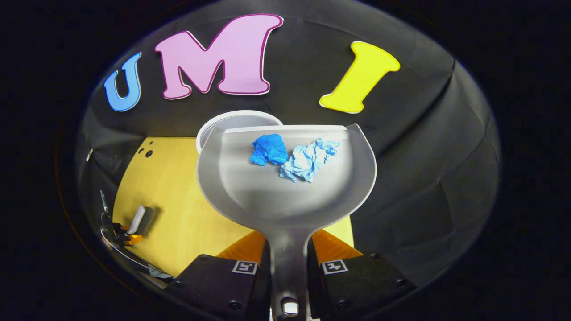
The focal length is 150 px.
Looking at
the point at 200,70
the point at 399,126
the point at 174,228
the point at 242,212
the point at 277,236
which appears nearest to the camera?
the point at 277,236

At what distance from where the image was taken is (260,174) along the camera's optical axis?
0.174 m

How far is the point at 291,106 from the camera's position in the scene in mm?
410

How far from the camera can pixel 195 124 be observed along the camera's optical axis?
473 millimetres

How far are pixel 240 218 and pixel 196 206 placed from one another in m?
0.365

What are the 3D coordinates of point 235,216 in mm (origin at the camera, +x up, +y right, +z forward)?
(-58, -49, 124)

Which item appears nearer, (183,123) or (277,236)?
(277,236)

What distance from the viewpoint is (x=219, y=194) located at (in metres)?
0.142

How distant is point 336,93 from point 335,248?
40.8 centimetres

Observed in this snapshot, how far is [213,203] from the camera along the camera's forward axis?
11.9 centimetres

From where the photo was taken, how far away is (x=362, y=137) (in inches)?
6.34

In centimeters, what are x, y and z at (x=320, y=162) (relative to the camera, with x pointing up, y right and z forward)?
(0.1, 4.3, 17.4)

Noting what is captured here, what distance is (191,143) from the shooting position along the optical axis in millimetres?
553

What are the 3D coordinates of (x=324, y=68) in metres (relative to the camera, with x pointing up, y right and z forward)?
(0.266, 0.093, 0.269)

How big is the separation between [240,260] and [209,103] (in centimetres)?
47.9

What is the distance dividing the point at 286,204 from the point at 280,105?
362 mm

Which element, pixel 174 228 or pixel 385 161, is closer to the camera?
pixel 174 228

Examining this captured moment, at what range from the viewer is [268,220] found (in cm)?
14.1

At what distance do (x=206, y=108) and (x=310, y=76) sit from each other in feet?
1.147

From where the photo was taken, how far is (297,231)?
119 millimetres

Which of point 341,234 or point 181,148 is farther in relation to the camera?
point 181,148

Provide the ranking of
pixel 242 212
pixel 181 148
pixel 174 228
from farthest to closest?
pixel 181 148, pixel 174 228, pixel 242 212

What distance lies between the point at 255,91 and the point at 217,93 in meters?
0.121
